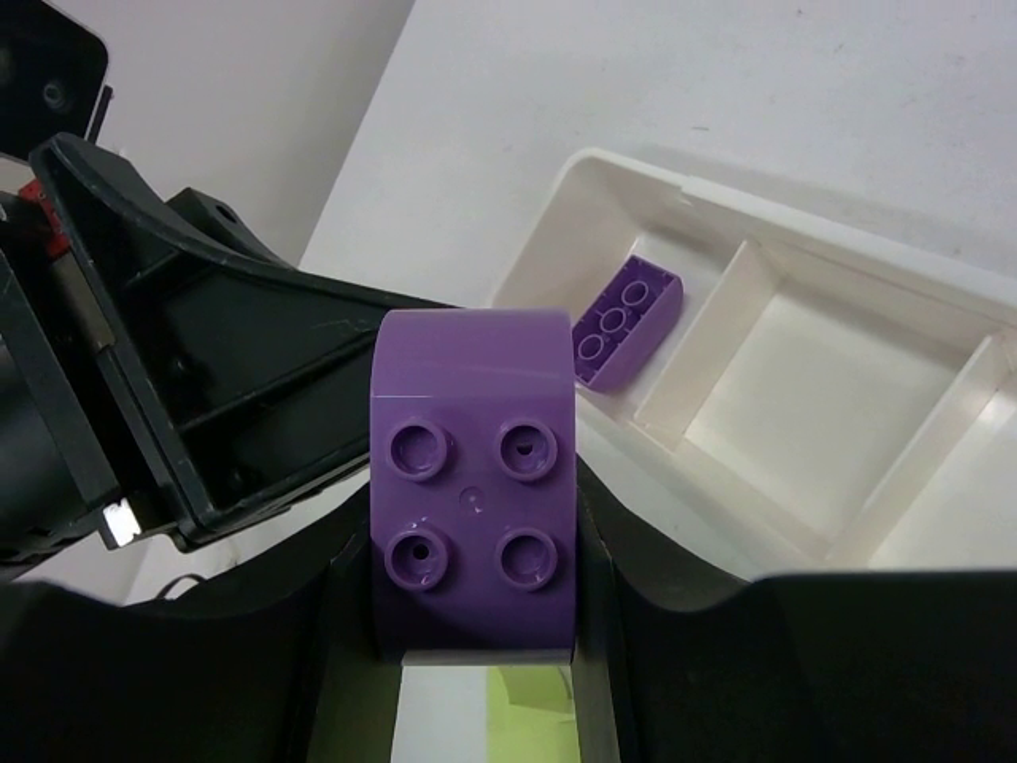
Is the purple brick @ <471, 385> too broad to fit between fingers with a 20mm opening? Return a boolean.
true
where is the purple brick @ <471, 385> relative to the white tray @ <823, 404> in camera left/right, up/down, forward/back terms? Answer in mm. Roughly is fine.
left by 123; up by 7; back by 139
